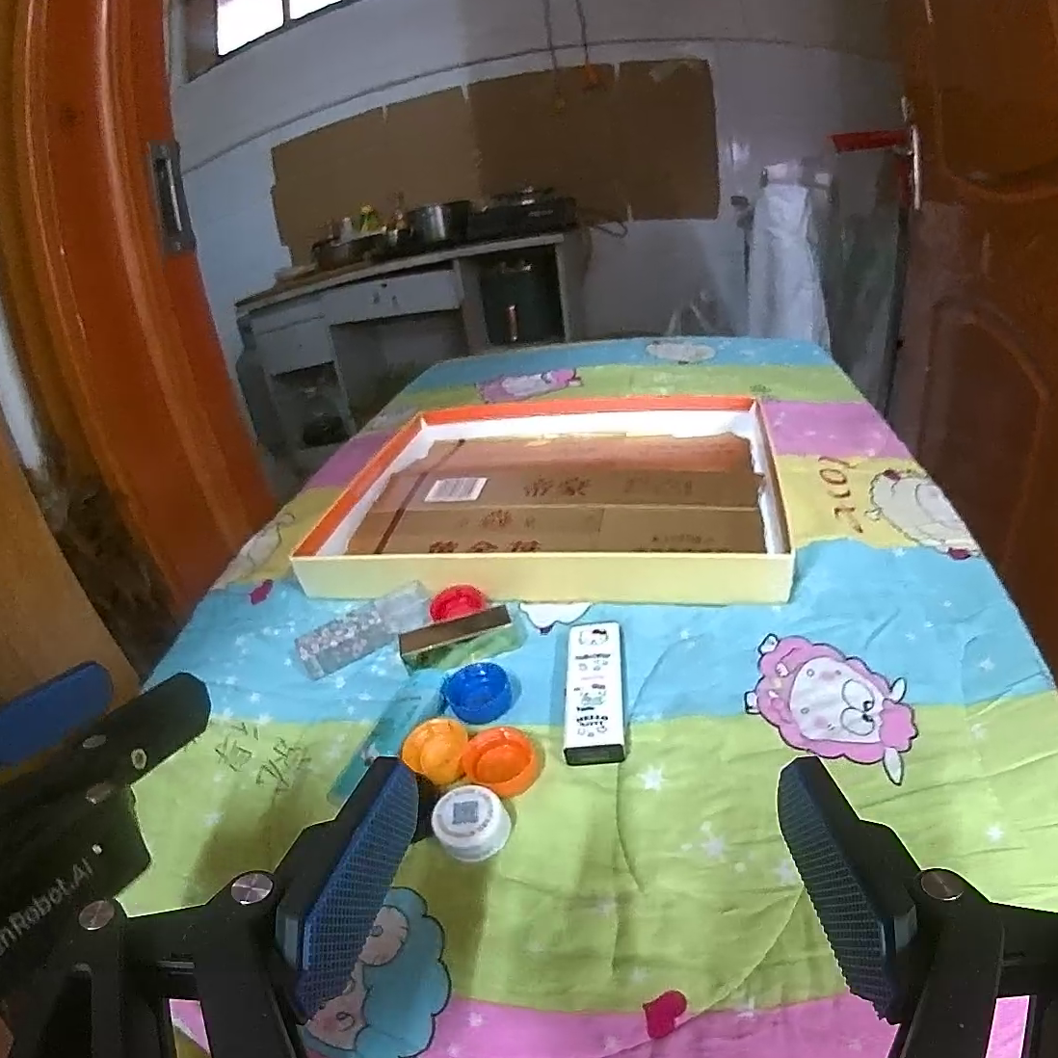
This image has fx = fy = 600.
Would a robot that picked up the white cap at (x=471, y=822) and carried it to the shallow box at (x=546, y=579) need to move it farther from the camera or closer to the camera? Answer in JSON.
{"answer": "farther"}
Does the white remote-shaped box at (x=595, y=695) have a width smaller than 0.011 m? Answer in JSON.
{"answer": false}
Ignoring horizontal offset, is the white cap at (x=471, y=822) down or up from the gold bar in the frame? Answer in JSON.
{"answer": "down"}
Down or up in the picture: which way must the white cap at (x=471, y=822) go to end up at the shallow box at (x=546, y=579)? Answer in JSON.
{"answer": "up"}
